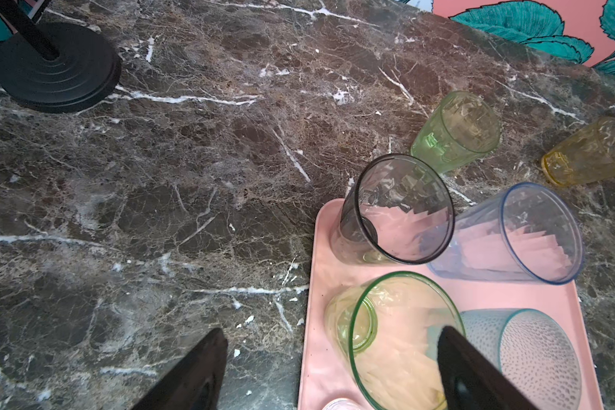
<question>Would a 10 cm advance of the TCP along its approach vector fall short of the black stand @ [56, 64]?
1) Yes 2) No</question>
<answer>1)</answer>
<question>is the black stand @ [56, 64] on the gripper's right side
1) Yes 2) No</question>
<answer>2)</answer>
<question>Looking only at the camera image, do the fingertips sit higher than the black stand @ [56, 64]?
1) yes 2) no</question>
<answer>2)</answer>
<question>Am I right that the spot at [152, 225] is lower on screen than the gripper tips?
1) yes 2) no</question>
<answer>2)</answer>
